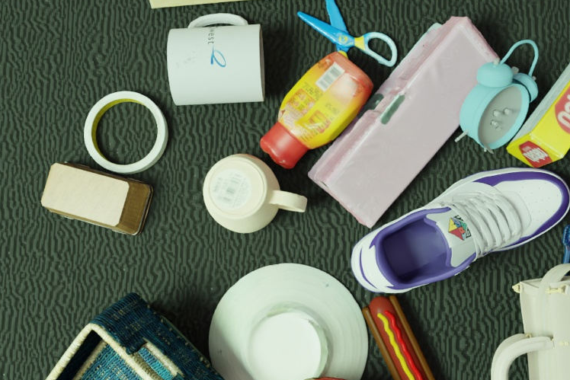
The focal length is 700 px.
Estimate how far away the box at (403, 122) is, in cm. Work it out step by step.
Edge pixels: (482, 34), (339, 203)
Physical size ~ 24.4 cm
Size in the image = sqrt((482 - 339)**2 + (203 - 34)**2) = 221 px
Depth = focal length * physical size / size in the image = 700 * 24.4 / 221 = 77.3 cm
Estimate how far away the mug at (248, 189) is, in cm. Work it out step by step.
Edge pixels: (203, 199), (306, 199)
Physical size ~ 11.0 cm
Size in the image = 306 - 203 = 103 px
Depth = focal length * physical size / size in the image = 700 * 11.0 / 103 = 74.8 cm
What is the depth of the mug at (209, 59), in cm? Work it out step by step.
Edge pixels: (166, 59), (263, 60)
Physical size ~ 10.8 cm
Size in the image = sqrt((263 - 166)**2 + (60 - 59)**2) = 97 px
Depth = focal length * physical size / size in the image = 700 * 10.8 / 97 = 77.9 cm
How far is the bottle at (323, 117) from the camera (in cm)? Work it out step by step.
Edge pixels: (357, 66), (271, 159)
Physical size ~ 13.8 cm
Size in the image = sqrt((357 - 271)**2 + (159 - 66)**2) = 127 px
Depth = focal length * physical size / size in the image = 700 * 13.8 / 127 = 76.1 cm
